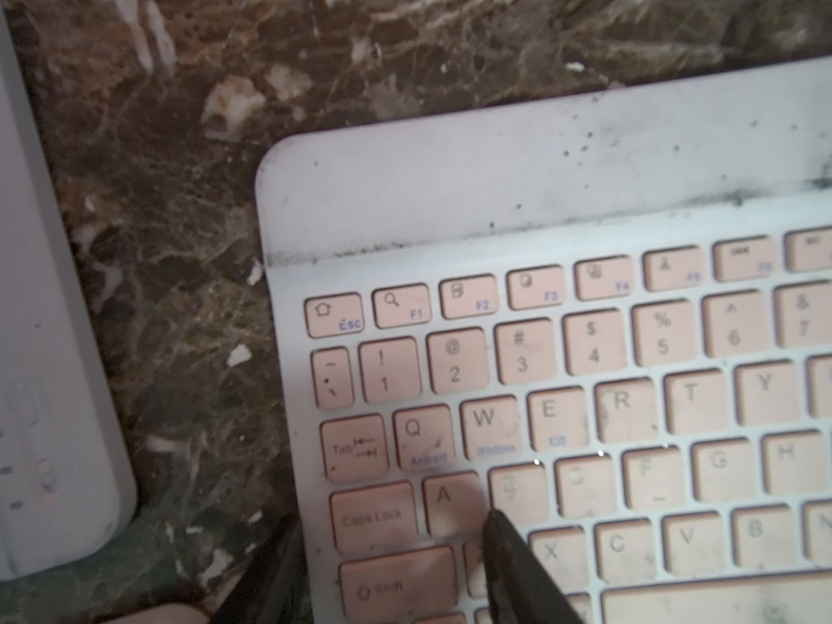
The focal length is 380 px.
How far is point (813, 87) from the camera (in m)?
0.095
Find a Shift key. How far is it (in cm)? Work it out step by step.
Pixel: (402, 585)
Edge pixels: (342, 596), (455, 576)
Span in pixels = √((455 − 342)² + (596 − 576)²) = 115 px
Physical span ≈ 2.8 cm
Distance from the camera = focal length × physical span ÷ span in pixels = 380 × 2.8 ÷ 115 = 9.3 cm
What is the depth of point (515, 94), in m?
0.094
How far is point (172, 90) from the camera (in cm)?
9.0
